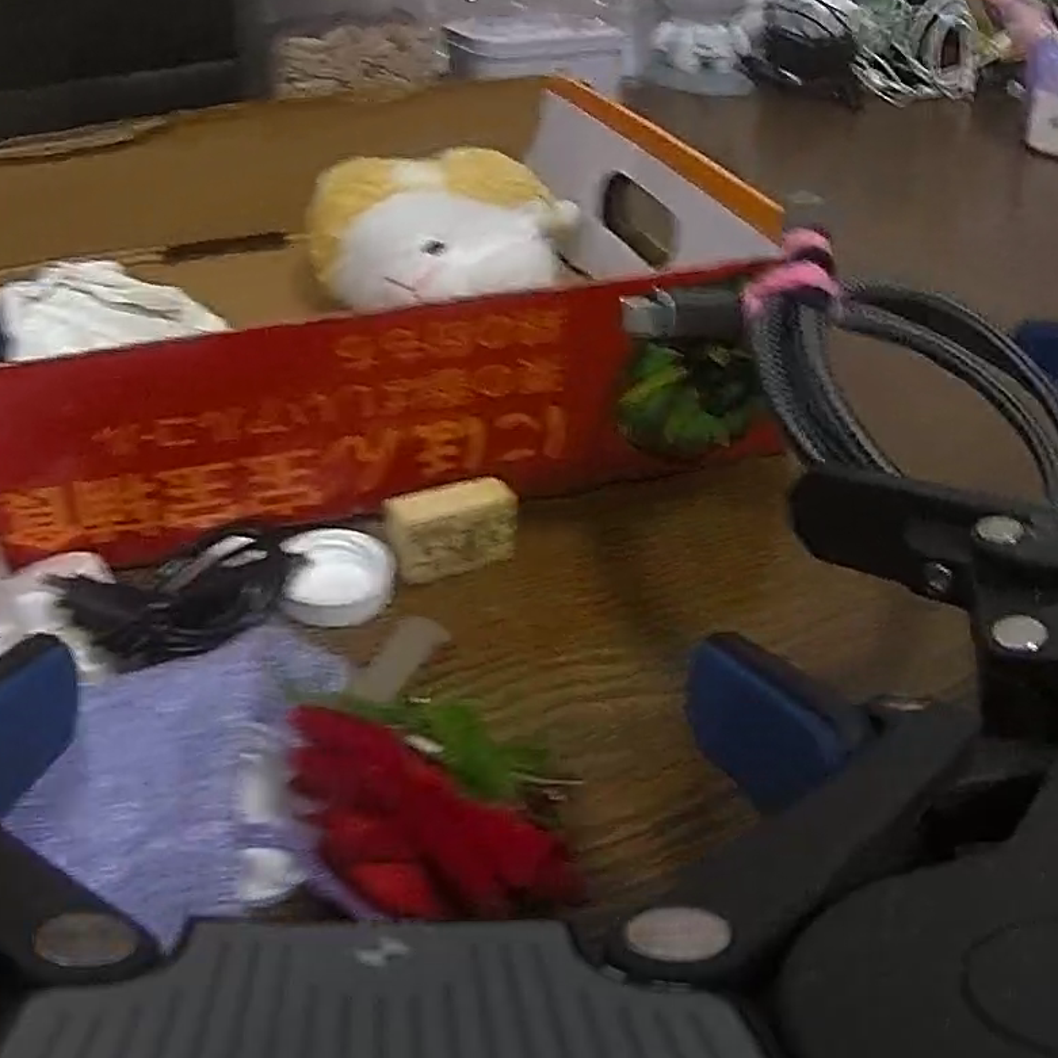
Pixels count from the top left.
Q1. To be placed on the red cardboard box near column 312, row 409, does the plush toy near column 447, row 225 have to go down or up in the frame?
A1. down

Q2. Considering the gripper fingers open to 0.01 m, is the small tan block near column 440, row 531 too wide to fit between them?
A2. yes

Q3. Vertically in the image, from the small tan block near column 440, row 531 to the plush toy: up or down?
A3. up

Q4. In which horizontal direction must the red cardboard box near column 312, row 409 be translated to be centred in the frame?
A4. right

